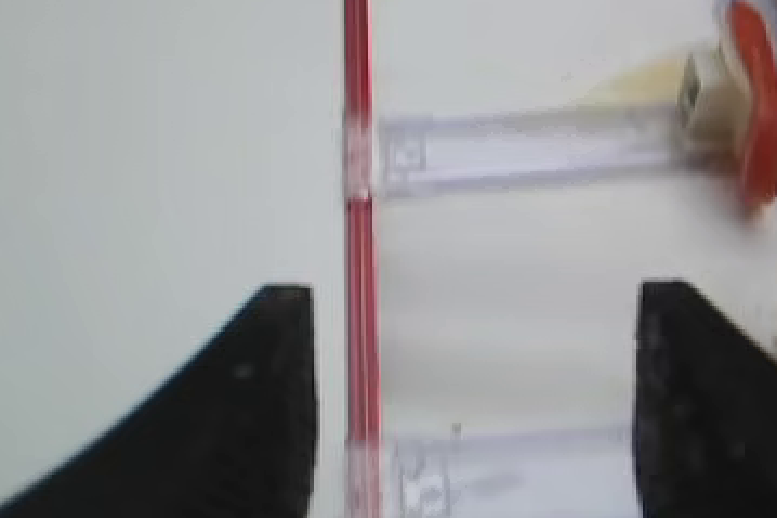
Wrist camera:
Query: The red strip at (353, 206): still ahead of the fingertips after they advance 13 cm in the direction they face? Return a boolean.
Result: true
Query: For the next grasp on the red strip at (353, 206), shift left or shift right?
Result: left
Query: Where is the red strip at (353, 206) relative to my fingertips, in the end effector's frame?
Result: left by 4.3 cm / down by 11.2 cm / forward by 26.4 cm
